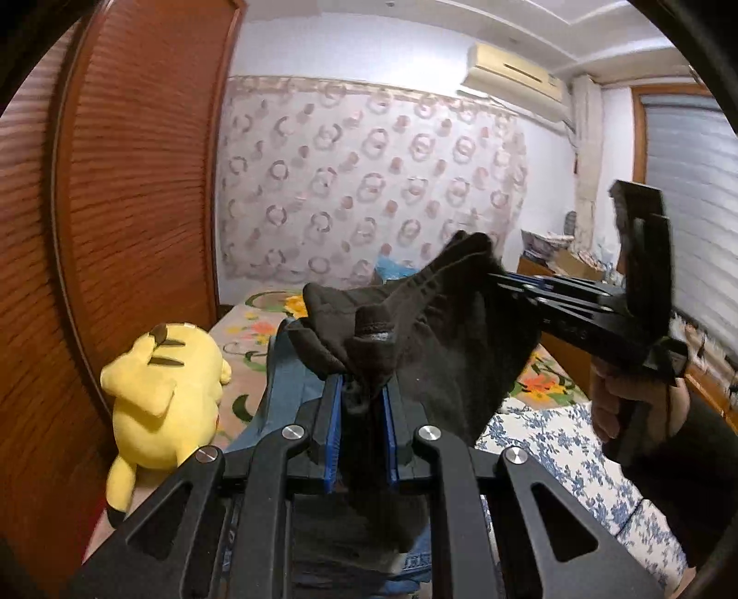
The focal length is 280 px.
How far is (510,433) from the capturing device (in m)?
0.364

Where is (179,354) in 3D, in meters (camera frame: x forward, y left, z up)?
(0.532, 0.401, -0.095)

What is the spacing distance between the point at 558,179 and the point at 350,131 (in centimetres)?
173.7

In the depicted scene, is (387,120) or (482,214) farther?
(482,214)

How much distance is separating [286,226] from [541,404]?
6.022ft

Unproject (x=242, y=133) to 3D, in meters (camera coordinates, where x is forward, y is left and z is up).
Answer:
(1.590, 0.828, 1.236)

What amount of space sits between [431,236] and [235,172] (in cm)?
148.2

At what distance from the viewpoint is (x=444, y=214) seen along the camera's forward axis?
6.303 ft

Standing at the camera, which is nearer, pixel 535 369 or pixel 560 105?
pixel 535 369

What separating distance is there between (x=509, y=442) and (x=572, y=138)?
2603mm

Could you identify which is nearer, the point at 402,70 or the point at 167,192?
the point at 167,192

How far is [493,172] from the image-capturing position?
177.6cm

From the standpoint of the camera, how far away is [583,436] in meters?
0.339

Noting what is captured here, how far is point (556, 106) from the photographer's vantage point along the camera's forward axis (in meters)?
1.358

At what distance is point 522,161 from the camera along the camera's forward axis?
1.735m

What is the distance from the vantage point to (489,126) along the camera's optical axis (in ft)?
5.354

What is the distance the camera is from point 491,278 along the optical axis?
0.600 feet
